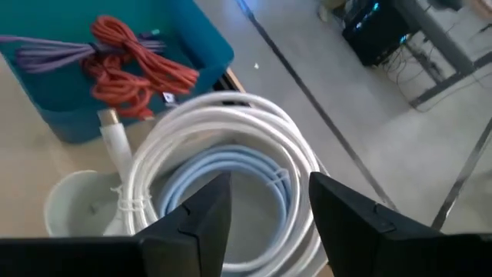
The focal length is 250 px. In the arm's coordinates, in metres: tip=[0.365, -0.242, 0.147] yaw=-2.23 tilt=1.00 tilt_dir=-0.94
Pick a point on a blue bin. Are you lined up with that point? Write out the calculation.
Blue bin: pixel (55, 19)
Spot straight below the gripper: (197, 244)
Error right in the image ≈ -0.167 m
Error up in the image ≈ 0.175 m
Image right, in the arm's axes = (cos(yaw), sin(yaw)) = (cos(-2.23), sin(-2.23)) = (-0.612, -0.790)
Image up, in the arm's axes = (-sin(yaw), cos(yaw)) = (0.790, -0.612)
Move = error right · image right + error up · image up = -0.167 · (-0.612, -0.790) + 0.175 · (0.790, -0.612) = (0.240, 0.025) m
New position = tip + move = (0.365, -0.242) + (0.240, 0.025) = (0.605, -0.217) m
Length of the move = √(0.240² + 0.025²) = 0.241 m
Lined up (within 0.02 m)? 0.241 ≥ 0.02, so no
